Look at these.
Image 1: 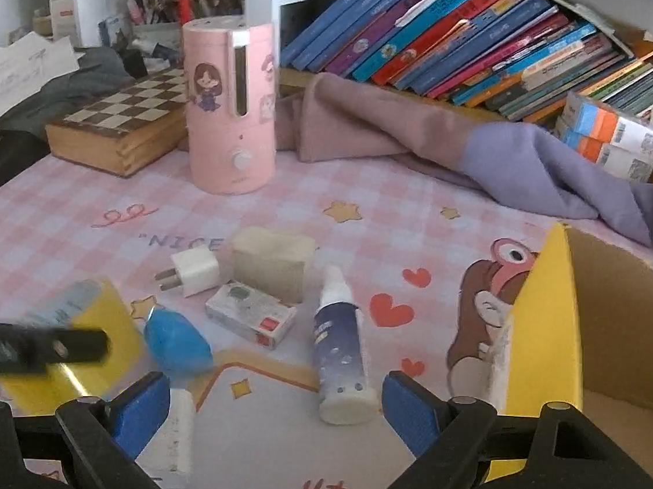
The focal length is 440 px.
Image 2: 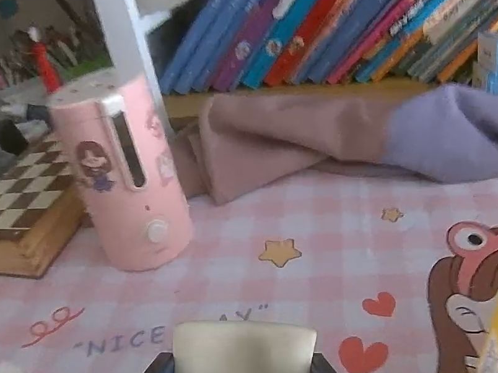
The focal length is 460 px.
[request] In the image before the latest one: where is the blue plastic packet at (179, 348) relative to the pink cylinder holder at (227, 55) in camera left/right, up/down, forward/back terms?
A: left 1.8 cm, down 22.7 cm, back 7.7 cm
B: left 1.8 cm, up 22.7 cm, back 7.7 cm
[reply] A
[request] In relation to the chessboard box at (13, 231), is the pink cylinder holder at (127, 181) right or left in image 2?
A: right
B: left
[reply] A
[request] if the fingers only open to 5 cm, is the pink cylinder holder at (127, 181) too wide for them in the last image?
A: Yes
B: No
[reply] A
